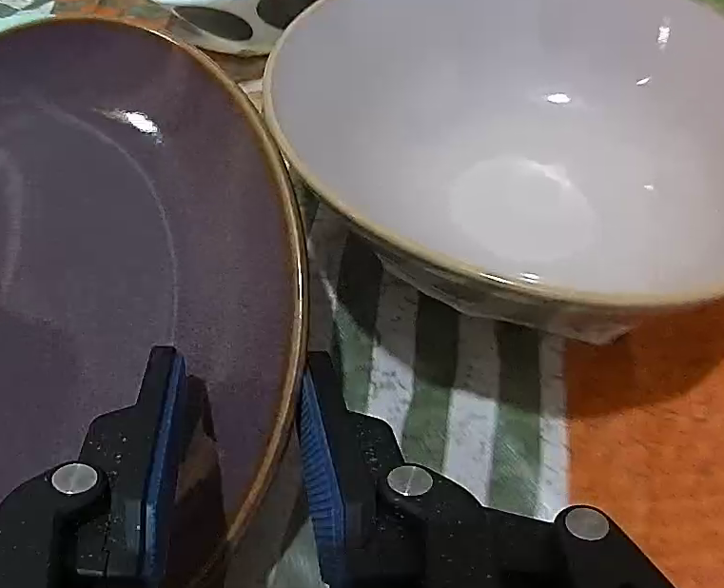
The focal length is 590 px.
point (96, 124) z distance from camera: 0.15 m
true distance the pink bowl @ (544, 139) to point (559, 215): 0.03 m
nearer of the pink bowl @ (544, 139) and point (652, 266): point (652, 266)
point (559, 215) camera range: 0.18 m
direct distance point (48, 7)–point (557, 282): 0.35 m
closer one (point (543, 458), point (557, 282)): point (543, 458)
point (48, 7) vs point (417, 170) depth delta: 0.12 m
